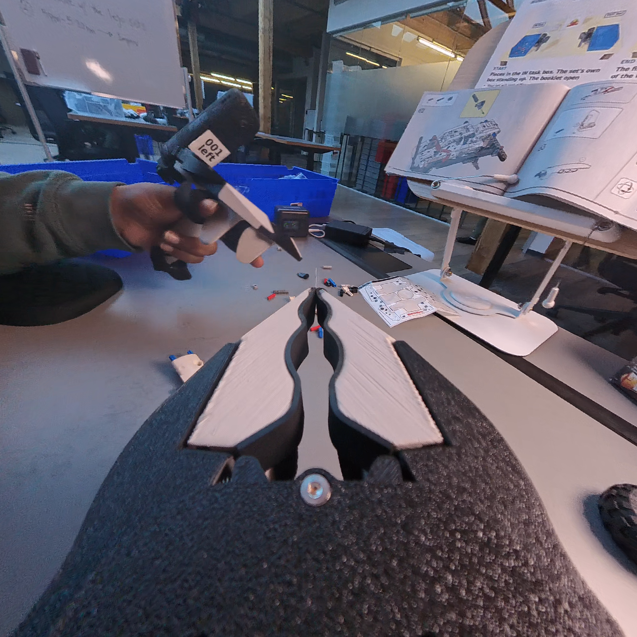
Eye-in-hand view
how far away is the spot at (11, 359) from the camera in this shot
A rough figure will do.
about 10 inches

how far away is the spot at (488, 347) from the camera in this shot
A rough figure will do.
about 14 inches

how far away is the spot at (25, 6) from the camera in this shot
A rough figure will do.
about 57 inches

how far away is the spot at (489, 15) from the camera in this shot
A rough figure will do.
about 130 inches

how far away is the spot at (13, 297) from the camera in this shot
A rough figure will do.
about 11 inches

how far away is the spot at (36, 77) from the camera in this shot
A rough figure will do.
about 63 inches

